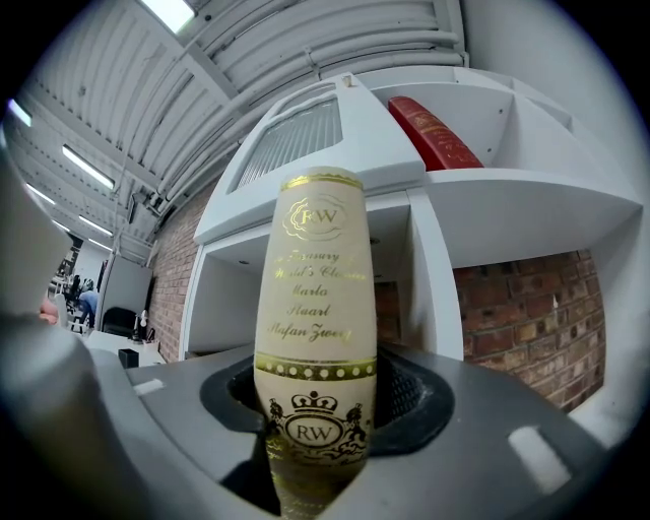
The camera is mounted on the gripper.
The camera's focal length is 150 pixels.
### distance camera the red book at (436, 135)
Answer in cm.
The camera is 13.4 centimeters from the red book at (436, 135).

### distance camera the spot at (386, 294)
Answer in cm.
The camera is 35.6 centimeters from the spot at (386, 294).

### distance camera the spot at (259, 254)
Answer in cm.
The camera is 19.0 centimeters from the spot at (259, 254).

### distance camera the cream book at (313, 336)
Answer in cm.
The camera is 5.7 centimeters from the cream book at (313, 336).

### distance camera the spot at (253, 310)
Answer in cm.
The camera is 26.5 centimeters from the spot at (253, 310).

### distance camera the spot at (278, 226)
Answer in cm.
The camera is 8.0 centimeters from the spot at (278, 226).

